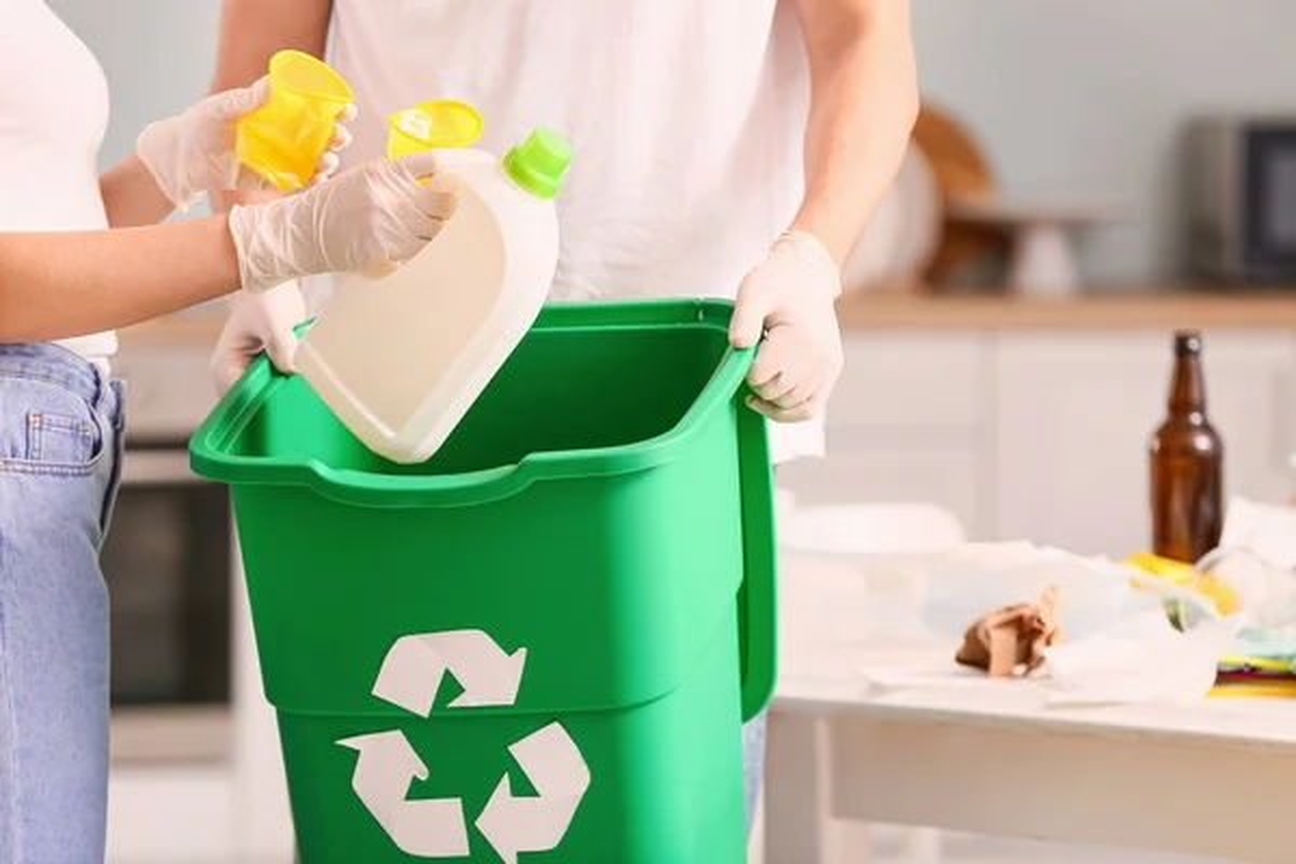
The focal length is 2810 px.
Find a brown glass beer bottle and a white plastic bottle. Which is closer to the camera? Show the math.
Brown glass beer bottle: pixel (1186, 465), depth ≈ 283.0 cm
White plastic bottle: pixel (443, 307), depth ≈ 207.8 cm
Comparison: 207.8 < 283.0
Closer to the camera: white plastic bottle
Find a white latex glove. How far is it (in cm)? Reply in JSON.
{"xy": [342, 223], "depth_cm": 209.5}
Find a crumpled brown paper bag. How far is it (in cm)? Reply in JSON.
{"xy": [1014, 636], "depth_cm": 248.7}
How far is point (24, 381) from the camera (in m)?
2.121
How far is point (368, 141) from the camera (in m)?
2.546
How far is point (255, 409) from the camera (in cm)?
214.8
